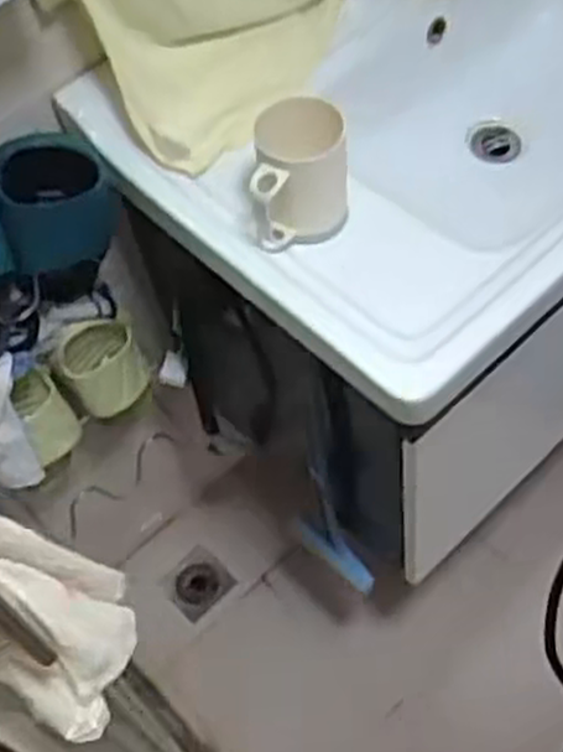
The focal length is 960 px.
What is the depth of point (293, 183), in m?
0.815
